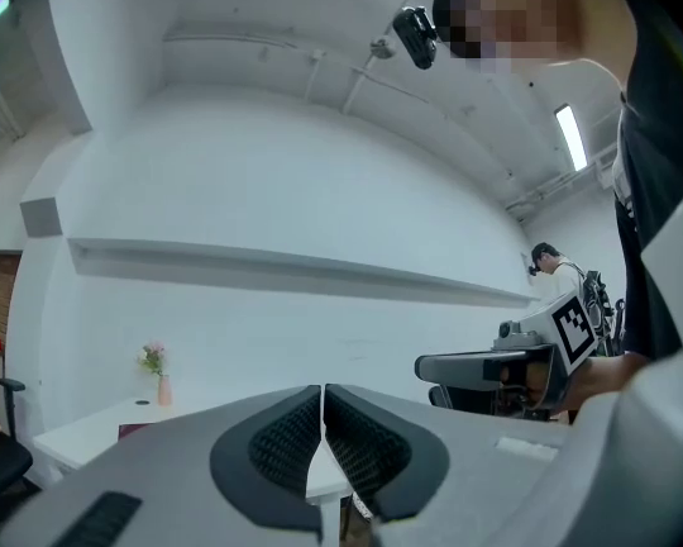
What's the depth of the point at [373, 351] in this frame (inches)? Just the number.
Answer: 43.2
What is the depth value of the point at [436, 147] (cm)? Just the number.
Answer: 190.3
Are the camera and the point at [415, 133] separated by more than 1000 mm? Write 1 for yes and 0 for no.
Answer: 1
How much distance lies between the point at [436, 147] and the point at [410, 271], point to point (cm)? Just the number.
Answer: 173.4
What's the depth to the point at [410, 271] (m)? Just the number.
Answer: 1.205
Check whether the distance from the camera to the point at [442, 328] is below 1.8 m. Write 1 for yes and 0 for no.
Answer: 1
